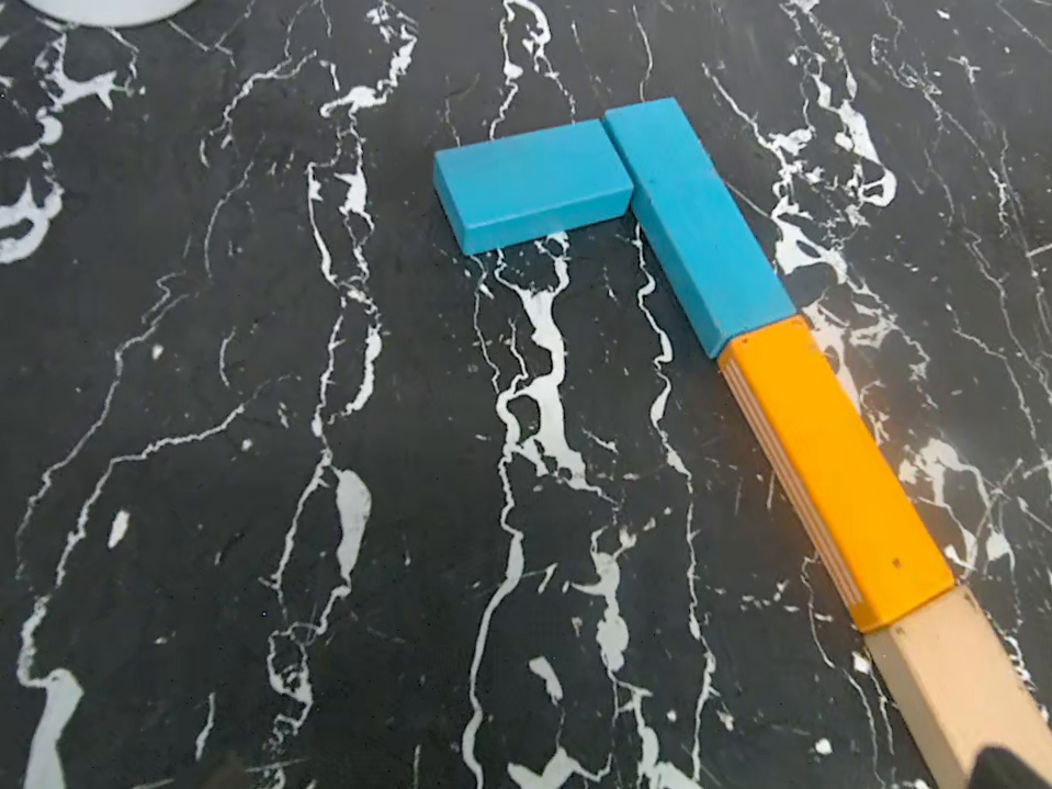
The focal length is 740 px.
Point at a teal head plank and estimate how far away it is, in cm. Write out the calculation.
Position in the image: (723, 282)
Edge pixels: (626, 108), (751, 331)
Size in pixels = √((751 - 626)² + (331 - 108)²) = 256 px
Physical size ≈ 8.8 cm
Distance = focal length × physical size / size in pixels = 740 × 8.8 / 256 = 25.4 cm
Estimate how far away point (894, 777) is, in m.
0.19
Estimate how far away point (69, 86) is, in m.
0.23
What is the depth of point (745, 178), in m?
0.28
